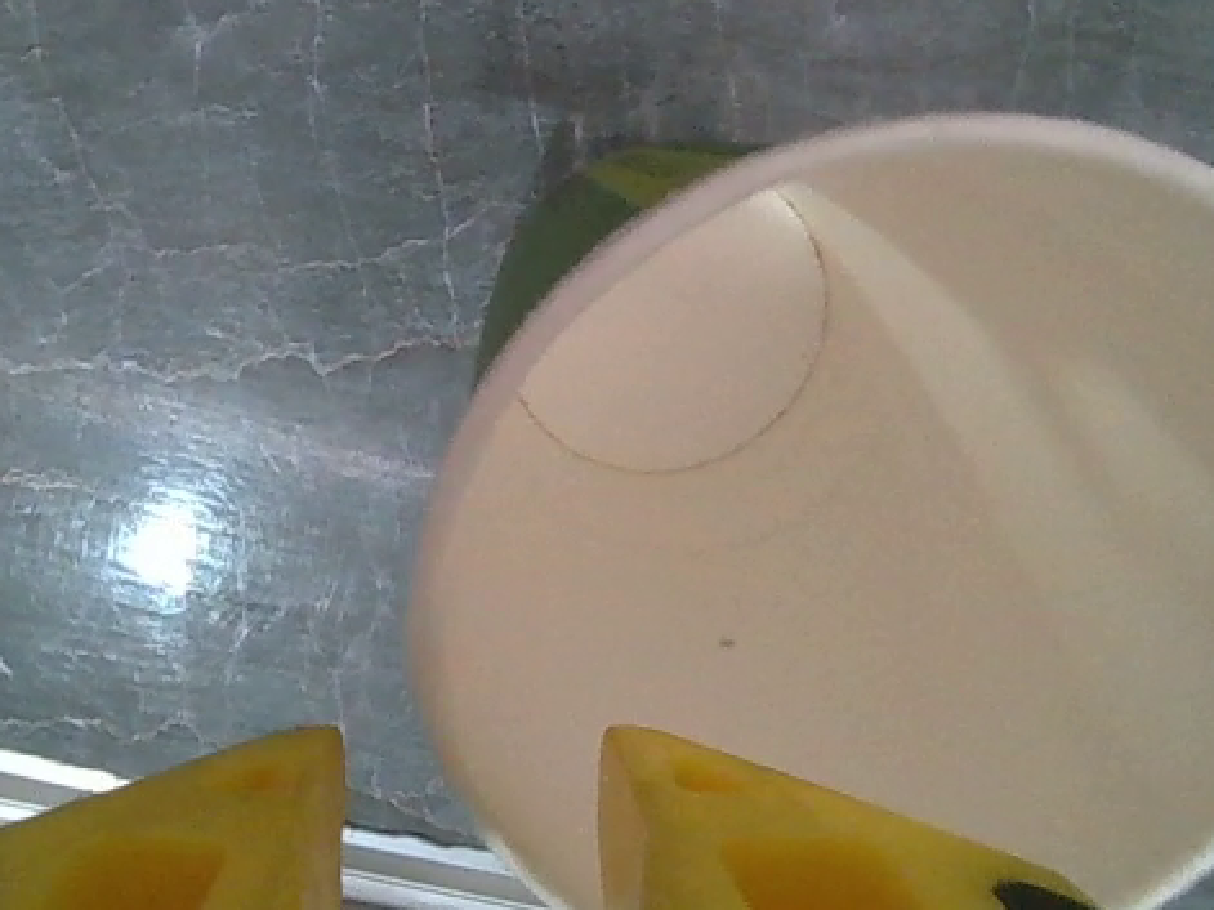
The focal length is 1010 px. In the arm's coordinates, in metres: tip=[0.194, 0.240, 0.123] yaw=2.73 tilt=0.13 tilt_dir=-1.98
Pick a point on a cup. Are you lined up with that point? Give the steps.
Cup: pixel (741, 475)
Where the gripper would land: (476, 401)
Gap right in the image: about 0.049 m
Gap up in the image: about -0.010 m
Image right, in the arm's axes = (cos(yaw), sin(yaw)) = (cos(2.73), sin(2.73)) = (-0.916, 0.400)
Image up, in the arm's axes = (-sin(yaw), cos(yaw)) = (-0.400, -0.916)
Move = gap right * image right + gap up * image up = 0.049 * (-0.916, 0.400) + (-0.010) * (-0.400, -0.916) = (-0.041, 0.029) m
Goal = tip + move = (0.194, 0.240) + (-0.041, 0.029) = (0.153, 0.269) m
Distance to move = sqrt((-0.041)^2 + 0.029^2) = 0.050 m
Lined up (within 0.02 m)? 0.050 >= 0.02, so no
